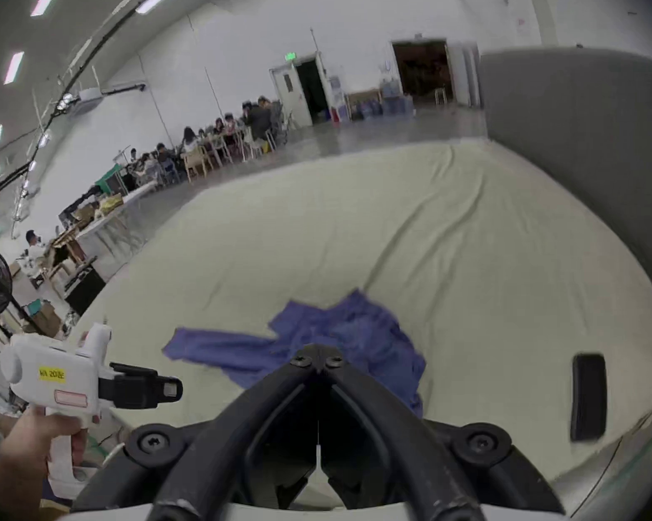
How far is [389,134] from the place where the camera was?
3.640 meters

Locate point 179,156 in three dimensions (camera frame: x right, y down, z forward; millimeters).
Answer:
(-3575, -2502, 4678)

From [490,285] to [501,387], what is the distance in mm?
208

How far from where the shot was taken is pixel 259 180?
1.329 m

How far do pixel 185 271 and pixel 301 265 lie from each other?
44.4cm

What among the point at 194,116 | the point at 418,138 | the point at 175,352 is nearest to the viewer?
the point at 175,352

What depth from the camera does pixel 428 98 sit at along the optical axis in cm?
548.5

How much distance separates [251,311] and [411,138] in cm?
365.2

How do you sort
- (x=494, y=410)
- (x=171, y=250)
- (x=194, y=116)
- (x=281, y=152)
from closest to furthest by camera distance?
(x=494, y=410)
(x=171, y=250)
(x=281, y=152)
(x=194, y=116)

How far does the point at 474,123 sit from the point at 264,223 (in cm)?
457.8

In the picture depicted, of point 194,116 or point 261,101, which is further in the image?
point 194,116

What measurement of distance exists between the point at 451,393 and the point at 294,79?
7.399 m

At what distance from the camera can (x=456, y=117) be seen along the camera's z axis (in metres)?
3.961

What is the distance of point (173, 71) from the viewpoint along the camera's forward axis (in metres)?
4.938

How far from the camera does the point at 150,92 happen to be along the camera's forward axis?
5.335m

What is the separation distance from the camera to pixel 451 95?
5.342 m

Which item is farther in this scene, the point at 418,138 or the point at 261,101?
the point at 261,101

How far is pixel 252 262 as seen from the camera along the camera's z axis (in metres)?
0.667

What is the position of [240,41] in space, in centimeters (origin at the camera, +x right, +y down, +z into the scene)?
(-241.3, -622.7, 448.9)

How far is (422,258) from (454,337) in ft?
0.674

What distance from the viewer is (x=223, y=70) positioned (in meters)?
5.077

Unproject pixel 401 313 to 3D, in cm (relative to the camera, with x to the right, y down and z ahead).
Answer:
(13.9, 9.9, 41.7)

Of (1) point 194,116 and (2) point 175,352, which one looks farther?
(1) point 194,116
